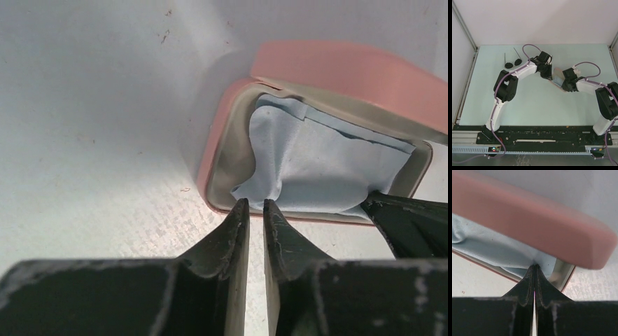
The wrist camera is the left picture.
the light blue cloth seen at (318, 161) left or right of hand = right
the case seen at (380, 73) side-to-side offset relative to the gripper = 3.3 cm to the right
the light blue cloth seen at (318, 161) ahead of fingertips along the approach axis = 3.9 cm
